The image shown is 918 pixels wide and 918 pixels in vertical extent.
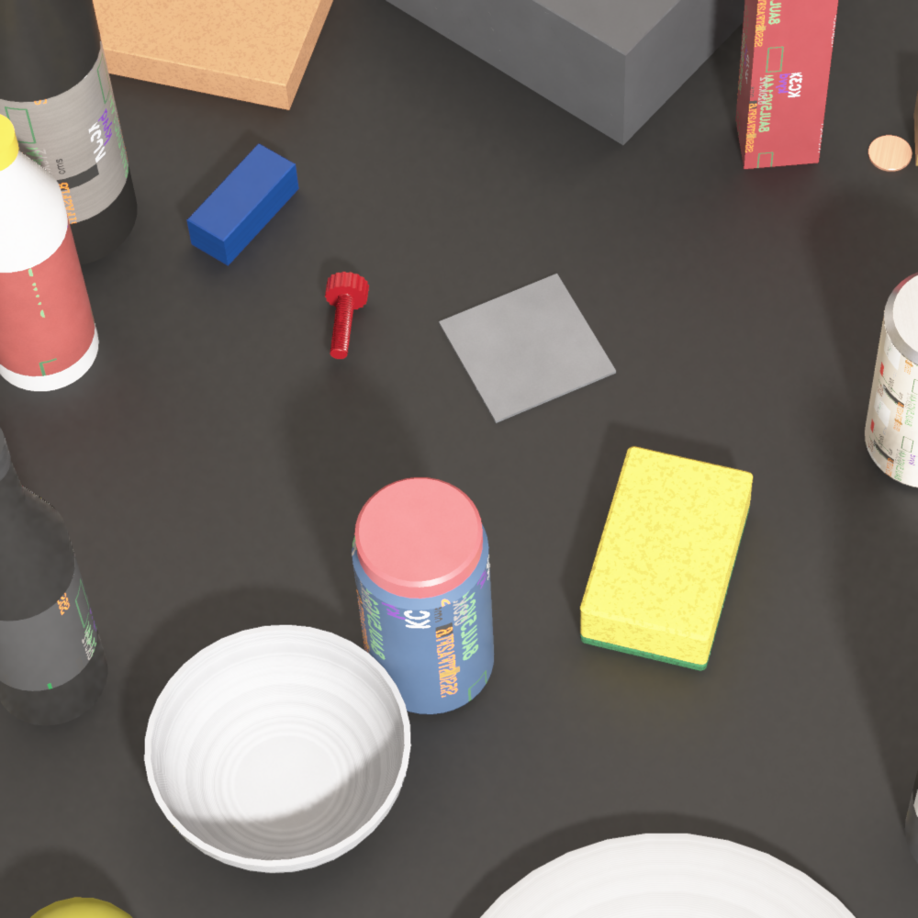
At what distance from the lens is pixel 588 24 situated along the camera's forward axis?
1600 millimetres

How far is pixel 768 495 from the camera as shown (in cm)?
152.9

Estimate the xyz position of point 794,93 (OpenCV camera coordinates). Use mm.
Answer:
(190, -207, 1589)

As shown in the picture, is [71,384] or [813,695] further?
[71,384]

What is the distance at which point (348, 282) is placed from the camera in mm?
1584

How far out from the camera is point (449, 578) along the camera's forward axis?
4.435 ft

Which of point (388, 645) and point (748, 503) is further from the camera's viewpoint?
point (748, 503)

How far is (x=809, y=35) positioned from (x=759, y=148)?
10.0 cm

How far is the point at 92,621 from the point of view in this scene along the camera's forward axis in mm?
1438

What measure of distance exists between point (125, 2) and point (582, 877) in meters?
0.628

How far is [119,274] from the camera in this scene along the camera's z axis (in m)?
1.622

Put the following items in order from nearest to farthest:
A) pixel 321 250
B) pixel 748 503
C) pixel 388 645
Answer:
1. pixel 388 645
2. pixel 748 503
3. pixel 321 250

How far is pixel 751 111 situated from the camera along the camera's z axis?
1.600 meters

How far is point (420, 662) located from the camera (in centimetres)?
141.1

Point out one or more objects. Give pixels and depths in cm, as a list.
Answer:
- bolt [344,301]: 158.7 cm
- tile [527,348]: 158.2 cm

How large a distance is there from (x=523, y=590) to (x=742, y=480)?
13.0 cm

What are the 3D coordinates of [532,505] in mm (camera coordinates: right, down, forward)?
(40, 25, 1531)

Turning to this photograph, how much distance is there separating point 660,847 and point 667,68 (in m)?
0.491
